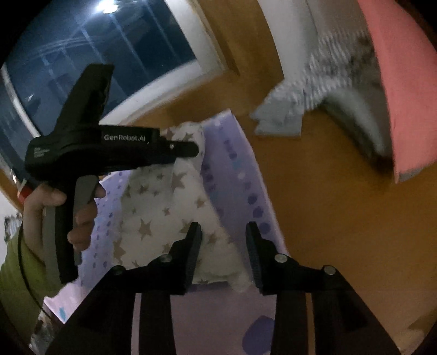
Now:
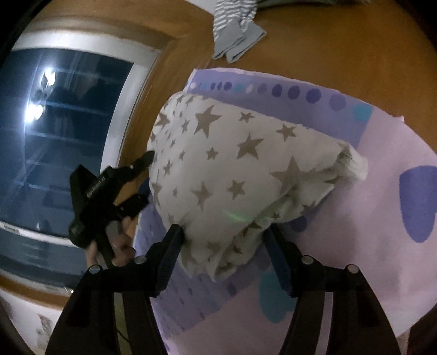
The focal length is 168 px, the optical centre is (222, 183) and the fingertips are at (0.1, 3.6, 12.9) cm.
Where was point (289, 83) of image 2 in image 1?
[262, 202]
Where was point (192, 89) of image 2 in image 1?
[213, 127]
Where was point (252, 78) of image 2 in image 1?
[250, 168]
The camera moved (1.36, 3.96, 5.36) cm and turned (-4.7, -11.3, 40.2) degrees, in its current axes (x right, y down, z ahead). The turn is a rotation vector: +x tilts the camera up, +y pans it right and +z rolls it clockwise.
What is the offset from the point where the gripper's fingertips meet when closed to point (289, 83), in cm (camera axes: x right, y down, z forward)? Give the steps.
In image 1: (262, 202)
Lens distortion: too large to triangulate
Depth ~ 12.3 cm
Right of the camera ~ 6.1 cm
Down from the camera ~ -9.0 cm
Offset = (right, down, depth) - fingertips = (6.1, -9.0, 12.3) - (0.1, 3.6, 12.9) = (6.0, -12.6, -0.6) cm
Between the fingers? no
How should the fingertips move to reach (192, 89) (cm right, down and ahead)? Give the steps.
In image 1: (213, 127)
Lens distortion: too large to triangulate
Depth ~ 24.1 cm
Right of the camera ~ -4.9 cm
Down from the camera ~ -15.4 cm
Offset = (right, down, depth) - fingertips = (-4.9, -15.4, 24.1) - (0.1, 3.6, 12.9) = (-5.0, -19.0, 11.2) cm
Between the fingers? no
